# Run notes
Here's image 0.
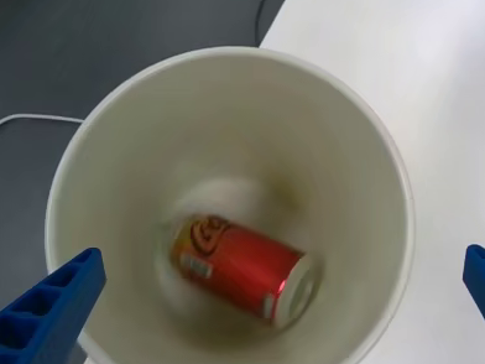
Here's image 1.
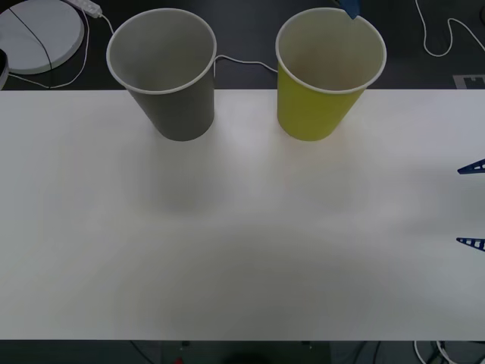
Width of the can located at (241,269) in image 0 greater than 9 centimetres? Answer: No
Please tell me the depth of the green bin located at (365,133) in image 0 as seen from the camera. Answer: 31.8 centimetres
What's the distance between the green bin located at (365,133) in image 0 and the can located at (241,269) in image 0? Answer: 14.3 centimetres
